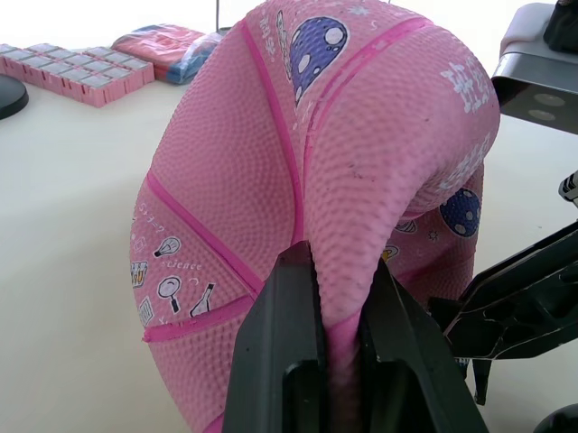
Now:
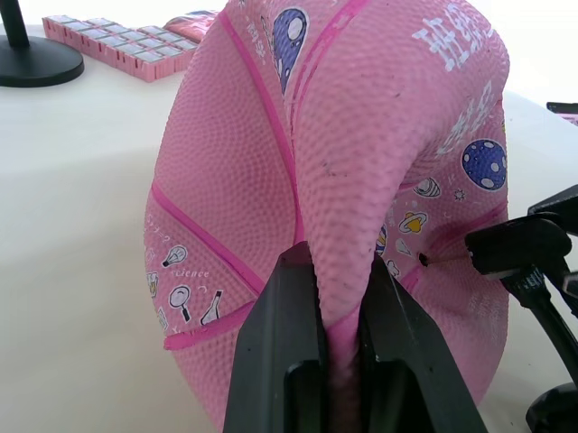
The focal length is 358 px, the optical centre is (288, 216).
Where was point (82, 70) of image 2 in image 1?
[26, 101]
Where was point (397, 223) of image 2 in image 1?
hidden
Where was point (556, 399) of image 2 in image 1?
moved
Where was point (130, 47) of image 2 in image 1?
[76, 72]
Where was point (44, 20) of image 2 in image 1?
out of view
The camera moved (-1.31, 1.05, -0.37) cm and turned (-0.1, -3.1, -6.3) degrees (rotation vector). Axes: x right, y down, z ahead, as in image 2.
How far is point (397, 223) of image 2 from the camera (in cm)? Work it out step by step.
Match in image 1: hidden, so can't triangulate
Depth ≈ 14.7 cm
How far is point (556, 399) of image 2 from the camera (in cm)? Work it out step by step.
Match in image 1: it moved, so can't triangulate
Depth ≈ 17.1 cm
